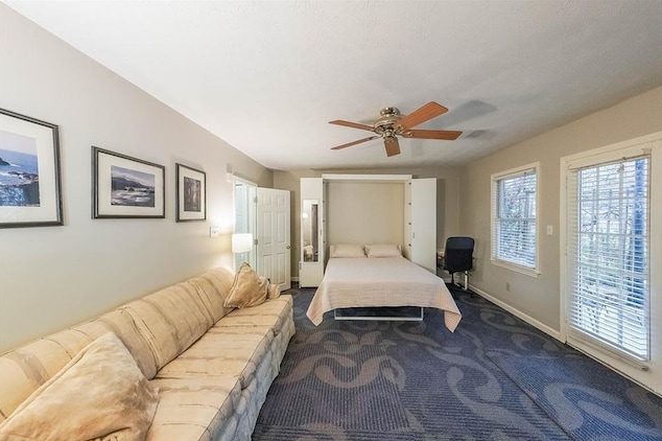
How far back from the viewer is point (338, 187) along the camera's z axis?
531 centimetres

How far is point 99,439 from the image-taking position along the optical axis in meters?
1.00

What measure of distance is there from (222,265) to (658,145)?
14.1ft

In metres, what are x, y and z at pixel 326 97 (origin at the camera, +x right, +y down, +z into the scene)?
(-0.04, -1.03, 2.08)

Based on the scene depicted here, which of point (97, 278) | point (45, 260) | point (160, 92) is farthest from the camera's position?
point (160, 92)

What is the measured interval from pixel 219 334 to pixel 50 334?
3.20 feet

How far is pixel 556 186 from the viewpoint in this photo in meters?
2.89

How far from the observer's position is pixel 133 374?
48.4 inches

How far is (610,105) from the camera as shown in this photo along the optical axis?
226cm

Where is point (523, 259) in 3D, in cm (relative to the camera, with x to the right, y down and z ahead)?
(268, 55, 344)

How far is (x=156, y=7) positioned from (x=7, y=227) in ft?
4.12

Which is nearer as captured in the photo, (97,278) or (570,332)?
(97,278)

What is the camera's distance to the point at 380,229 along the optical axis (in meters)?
5.33

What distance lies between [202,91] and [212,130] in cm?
94

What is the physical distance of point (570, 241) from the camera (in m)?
2.68

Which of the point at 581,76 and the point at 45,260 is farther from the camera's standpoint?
the point at 581,76

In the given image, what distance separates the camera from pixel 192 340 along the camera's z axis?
1.90m

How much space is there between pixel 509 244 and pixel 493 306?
3.26ft

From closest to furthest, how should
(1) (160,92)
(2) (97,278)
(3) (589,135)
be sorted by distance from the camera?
(2) (97,278), (1) (160,92), (3) (589,135)

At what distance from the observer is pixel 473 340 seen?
2822mm

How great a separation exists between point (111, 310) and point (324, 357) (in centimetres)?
180

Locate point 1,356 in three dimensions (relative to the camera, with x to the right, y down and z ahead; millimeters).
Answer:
(-1412, 585, 1058)

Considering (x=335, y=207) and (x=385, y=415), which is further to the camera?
(x=335, y=207)
